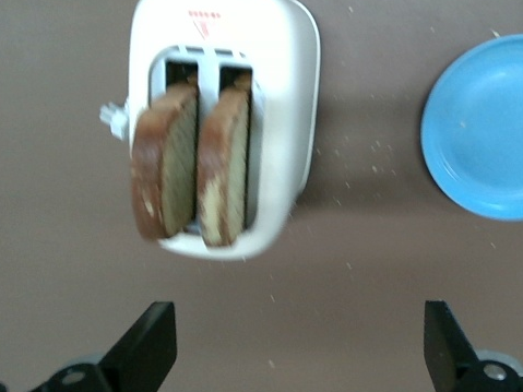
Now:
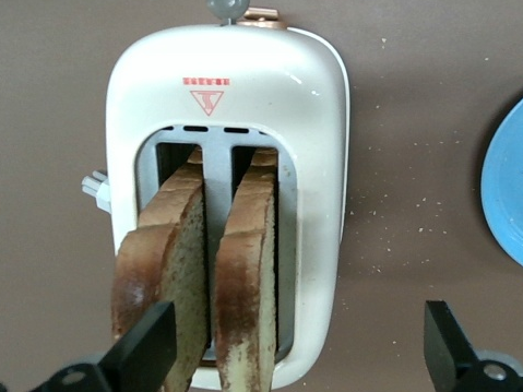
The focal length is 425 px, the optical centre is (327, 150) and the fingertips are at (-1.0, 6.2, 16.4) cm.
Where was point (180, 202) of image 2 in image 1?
[180, 97]
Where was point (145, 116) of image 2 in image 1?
[159, 37]
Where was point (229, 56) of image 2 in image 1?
out of view
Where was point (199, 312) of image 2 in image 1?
[189, 188]
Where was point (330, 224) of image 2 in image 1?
[288, 127]
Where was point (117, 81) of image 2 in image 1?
[140, 13]
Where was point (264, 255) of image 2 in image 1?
[236, 133]
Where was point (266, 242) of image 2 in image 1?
[239, 129]
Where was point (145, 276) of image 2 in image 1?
[154, 134]
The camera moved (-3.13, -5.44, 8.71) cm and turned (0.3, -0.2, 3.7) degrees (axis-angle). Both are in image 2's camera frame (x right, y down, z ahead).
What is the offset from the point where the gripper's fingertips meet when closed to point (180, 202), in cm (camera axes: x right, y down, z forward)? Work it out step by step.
Match in image 1: (180, 97)
Lens distortion: small
Corrected for the turn = (180, 97) rotated by (-0.3, 0.2, -3.7) degrees = (179, 109)
Shift in y = 109 − 202 = -93 px
Pixels from centre = 109 − 150 = -41 px
Depth = (focal length × move down − pixels from centre × move ahead) ÷ shift = (425 × (-5.44) − (-41) × 8.71) ÷ (-93) = (-2312 − (-357.11)) ÷ (-93) = -1954.89 ÷ (-93) = 21.0 cm
Right of the camera = (x − centre x) × depth ÷ focal length = (180 − 327) × 21.0 ÷ 425 = -7.3 cm
Down from the camera = (y − centre y) × depth ÷ focal length = (202 − 150) × 21.0 ÷ 425 = 2.6 cm
Offset = (right, down, depth) − fingertips = (-7.3, 2.6, 21.0) − (-1.0, 6.2, 16.4) = (-6.3, -3.6, 4.6) cm
Between the fingers? no
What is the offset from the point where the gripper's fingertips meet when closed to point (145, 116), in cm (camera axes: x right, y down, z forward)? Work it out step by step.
Match in image 1: (159, 37)
Lens distortion: small
Corrected for the turn = (159, 37) rotated by (-0.3, 0.2, -3.7) degrees = (154, 51)
Shift in y = 51 − 116 = -65 px
Pixels from centre = 51 − 150 = -99 px
Depth = (focal length × move down − pixels from centre × move ahead) ÷ shift = (425 × (-5.44) − (-99) × 8.71) ÷ (-65) = (-2312 − (-862.29)) ÷ (-65) = -1449.71 ÷ (-65) = 22.3 cm
Right of the camera = (x − centre x) × depth ÷ focal length = (145 − 327) × 22.3 ÷ 425 = -9.5 cm
Down from the camera = (y − centre y) × depth ÷ focal length = (116 − 150) × 22.3 ÷ 425 = -1.8 cm
Offset = (right, down, depth) − fingertips = (-9.5, -1.8, 22.3) − (-1.0, 6.2, 16.4) = (-8.5, -8.0, 5.9) cm
Between the fingers? no
